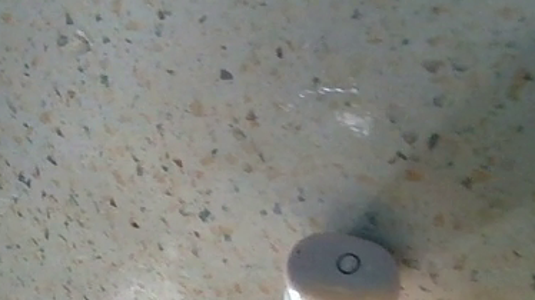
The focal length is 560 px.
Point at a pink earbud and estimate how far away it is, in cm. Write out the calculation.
Location: (342, 280)
Endpoints: (285, 284), (399, 284)
Span in pixels = 399 - 285 = 114 px
True span ≈ 2.1 cm
Distance from the camera = focal length · true span / span in pixels = 560 · 2.1 / 114 = 10.3 cm
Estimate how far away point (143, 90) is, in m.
0.123
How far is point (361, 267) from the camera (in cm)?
9.9
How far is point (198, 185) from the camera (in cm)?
12.5
